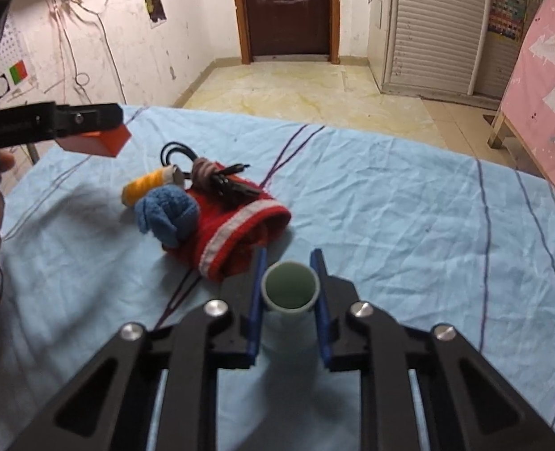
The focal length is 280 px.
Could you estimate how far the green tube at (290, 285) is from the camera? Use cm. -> 10.7 centimetres from the camera.
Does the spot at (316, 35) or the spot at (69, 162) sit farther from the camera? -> The spot at (316, 35) is farther.
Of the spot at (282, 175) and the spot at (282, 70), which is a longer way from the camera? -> That would be the spot at (282, 70).
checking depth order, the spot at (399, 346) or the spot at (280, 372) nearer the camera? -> It's the spot at (399, 346).
